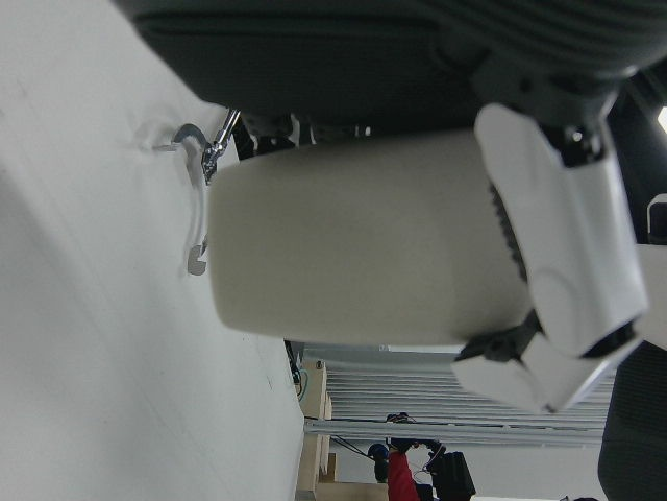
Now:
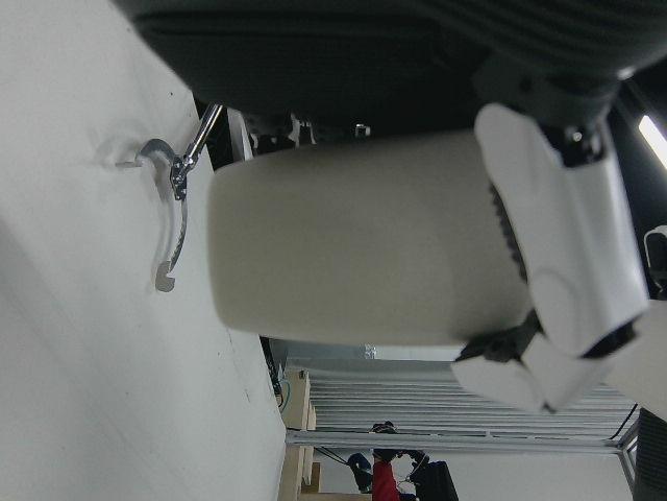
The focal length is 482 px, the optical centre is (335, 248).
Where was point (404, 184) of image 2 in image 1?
moved
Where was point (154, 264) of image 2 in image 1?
[186, 248]
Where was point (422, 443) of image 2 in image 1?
[438, 433]
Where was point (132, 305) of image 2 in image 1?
[167, 287]
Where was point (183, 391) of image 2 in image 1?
[212, 374]
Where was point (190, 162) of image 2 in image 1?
[219, 148]
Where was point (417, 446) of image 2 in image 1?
[433, 436]
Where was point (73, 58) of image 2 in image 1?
[114, 43]
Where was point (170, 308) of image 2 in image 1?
[200, 292]
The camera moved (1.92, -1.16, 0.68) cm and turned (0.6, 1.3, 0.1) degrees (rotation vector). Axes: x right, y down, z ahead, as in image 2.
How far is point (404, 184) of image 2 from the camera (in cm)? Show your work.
In image 1: it moved, so can't triangulate
Depth ≈ 11.5 cm
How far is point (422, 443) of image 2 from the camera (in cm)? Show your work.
In image 1: (438, 433)
Lens distortion: small
With the camera's turn undone = (438, 433) rotated by (-0.6, -1.3, -0.1) degrees = (427, 438)
Disparity in x = 427 - 422 = 5 px, too small to triangulate
Depth ≈ 136.4 cm
